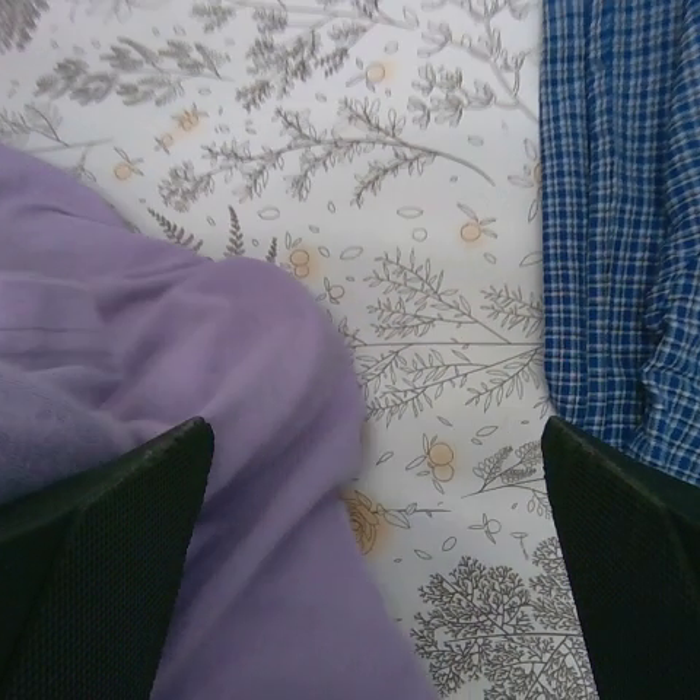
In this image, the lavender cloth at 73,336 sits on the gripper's left.
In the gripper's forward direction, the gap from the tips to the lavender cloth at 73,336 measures 4 inches.
